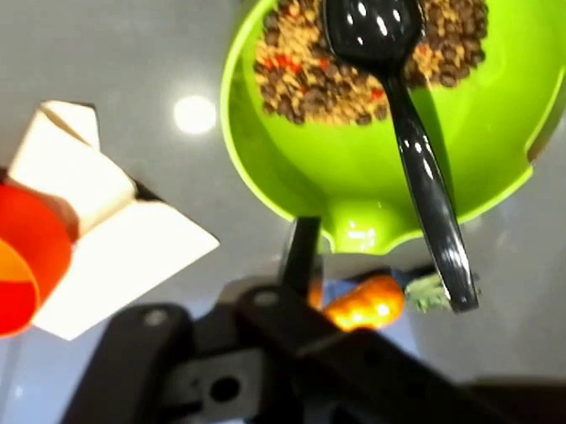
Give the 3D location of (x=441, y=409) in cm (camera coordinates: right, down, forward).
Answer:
(2.1, 2.6, 8.0)

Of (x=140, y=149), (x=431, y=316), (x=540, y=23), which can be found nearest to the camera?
(x=540, y=23)

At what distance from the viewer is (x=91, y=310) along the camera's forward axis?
0.518 meters

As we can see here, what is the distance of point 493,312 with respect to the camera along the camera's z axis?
58.7cm

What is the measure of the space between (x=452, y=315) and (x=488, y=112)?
0.264 meters

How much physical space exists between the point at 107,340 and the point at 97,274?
0.395m

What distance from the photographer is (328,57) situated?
0.351 metres

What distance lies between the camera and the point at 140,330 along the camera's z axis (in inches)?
4.28

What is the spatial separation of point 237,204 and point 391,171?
12.7cm

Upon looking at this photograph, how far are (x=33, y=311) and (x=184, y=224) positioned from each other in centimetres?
10.9

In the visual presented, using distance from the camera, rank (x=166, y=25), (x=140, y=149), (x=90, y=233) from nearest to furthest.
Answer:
1. (x=166, y=25)
2. (x=140, y=149)
3. (x=90, y=233)

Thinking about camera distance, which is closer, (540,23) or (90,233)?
(540,23)

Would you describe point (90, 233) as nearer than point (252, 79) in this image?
No

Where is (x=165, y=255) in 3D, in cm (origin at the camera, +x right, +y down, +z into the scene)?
(-8.6, 3.2, 48.2)

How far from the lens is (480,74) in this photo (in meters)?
0.372

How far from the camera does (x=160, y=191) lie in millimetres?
444

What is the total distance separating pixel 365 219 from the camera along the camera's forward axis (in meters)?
0.369

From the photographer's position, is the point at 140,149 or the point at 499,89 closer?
the point at 499,89

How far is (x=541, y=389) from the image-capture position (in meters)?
0.092

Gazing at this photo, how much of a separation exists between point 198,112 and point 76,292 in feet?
0.618

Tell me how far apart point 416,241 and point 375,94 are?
177 mm

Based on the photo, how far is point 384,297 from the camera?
503 mm

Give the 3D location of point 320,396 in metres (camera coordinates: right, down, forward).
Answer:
(0.006, 0.028, 0.094)
